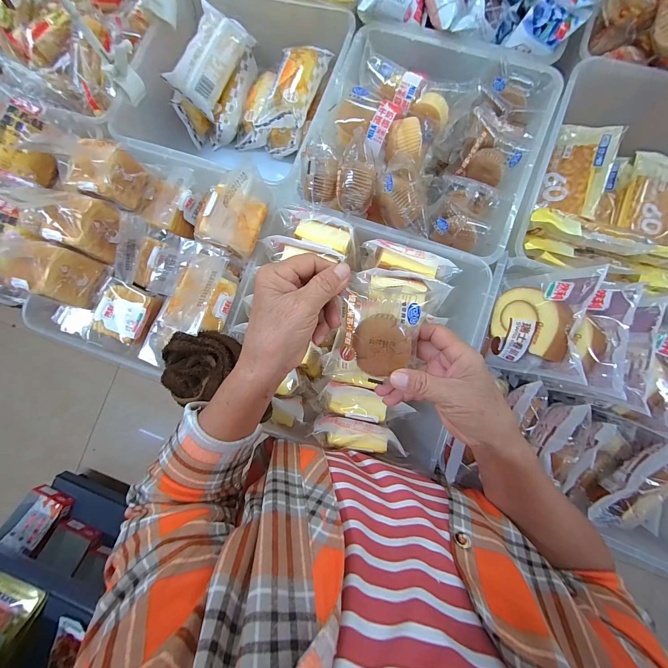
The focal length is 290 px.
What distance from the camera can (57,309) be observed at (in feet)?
1.265

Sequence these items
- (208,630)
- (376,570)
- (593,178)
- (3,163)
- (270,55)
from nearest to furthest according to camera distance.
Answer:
1. (208,630)
2. (376,570)
3. (3,163)
4. (593,178)
5. (270,55)

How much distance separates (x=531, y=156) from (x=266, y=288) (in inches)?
14.77

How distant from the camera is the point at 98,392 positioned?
135.0 cm

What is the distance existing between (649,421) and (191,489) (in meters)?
0.458

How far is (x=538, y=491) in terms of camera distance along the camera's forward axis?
0.237m

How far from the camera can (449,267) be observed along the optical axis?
1.141 feet

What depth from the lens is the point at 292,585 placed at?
169mm

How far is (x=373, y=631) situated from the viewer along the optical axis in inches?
5.96

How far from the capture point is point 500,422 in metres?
0.226

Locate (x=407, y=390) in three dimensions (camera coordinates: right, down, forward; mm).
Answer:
(63, 48, 244)

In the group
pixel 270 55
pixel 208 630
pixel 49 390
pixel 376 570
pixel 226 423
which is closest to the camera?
pixel 208 630

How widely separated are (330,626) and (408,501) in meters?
0.126

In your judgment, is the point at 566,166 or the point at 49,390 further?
the point at 49,390

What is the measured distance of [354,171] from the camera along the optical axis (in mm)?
344

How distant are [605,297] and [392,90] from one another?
34.1 cm

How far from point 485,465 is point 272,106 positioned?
0.542 m

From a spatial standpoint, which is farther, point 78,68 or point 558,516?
point 78,68

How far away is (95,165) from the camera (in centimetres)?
34.3

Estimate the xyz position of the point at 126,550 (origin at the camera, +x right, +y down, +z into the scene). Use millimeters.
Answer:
(-152, 159, 212)

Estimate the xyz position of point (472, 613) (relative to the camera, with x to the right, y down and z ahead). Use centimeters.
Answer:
(7.9, 16.0, 16.4)

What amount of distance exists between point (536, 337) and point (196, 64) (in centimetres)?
58.4

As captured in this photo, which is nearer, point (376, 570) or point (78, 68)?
point (376, 570)
